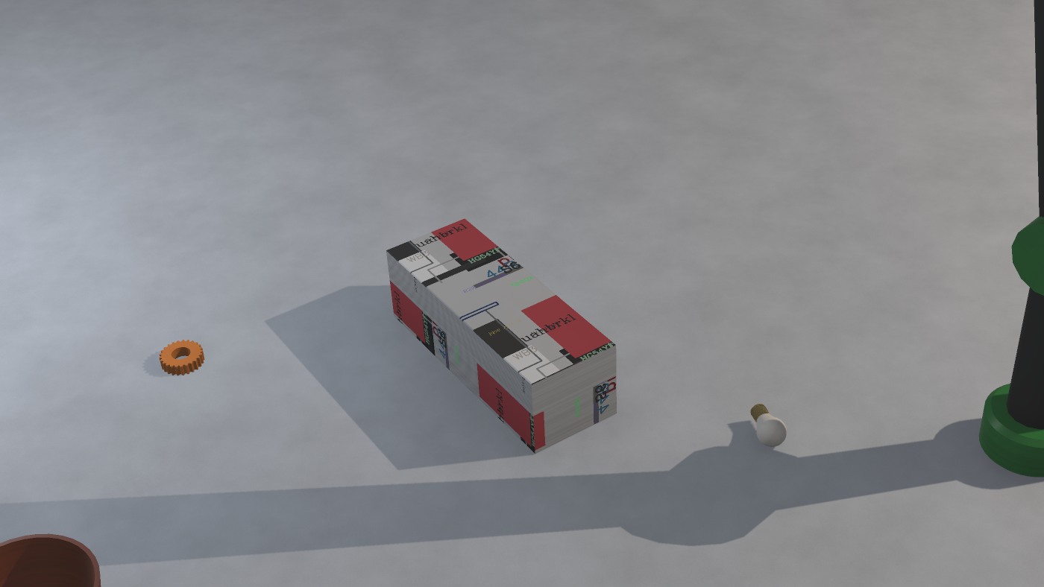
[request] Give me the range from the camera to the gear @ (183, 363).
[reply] ~1.170 metres
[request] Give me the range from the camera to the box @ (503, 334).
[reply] ~1.088 metres
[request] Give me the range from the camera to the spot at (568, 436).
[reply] ~1.095 metres
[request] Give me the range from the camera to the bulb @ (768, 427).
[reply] ~1.067 metres
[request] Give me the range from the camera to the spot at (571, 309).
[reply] ~1.109 metres
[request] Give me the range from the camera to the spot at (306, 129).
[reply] ~1.465 metres
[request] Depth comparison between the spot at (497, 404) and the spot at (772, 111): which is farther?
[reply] the spot at (772, 111)
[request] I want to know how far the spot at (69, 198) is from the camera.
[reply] ~1.385 metres
